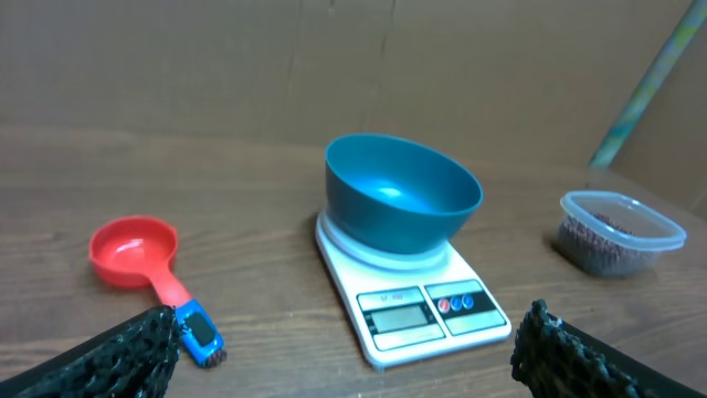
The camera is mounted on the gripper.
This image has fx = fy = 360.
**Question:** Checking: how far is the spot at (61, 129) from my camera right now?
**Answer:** 49.1 centimeters

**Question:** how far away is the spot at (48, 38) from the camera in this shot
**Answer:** 44.5 centimeters

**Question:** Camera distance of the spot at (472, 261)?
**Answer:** 44.3 centimeters

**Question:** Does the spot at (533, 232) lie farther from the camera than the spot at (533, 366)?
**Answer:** yep

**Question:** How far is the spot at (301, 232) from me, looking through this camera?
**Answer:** 41.4 centimeters

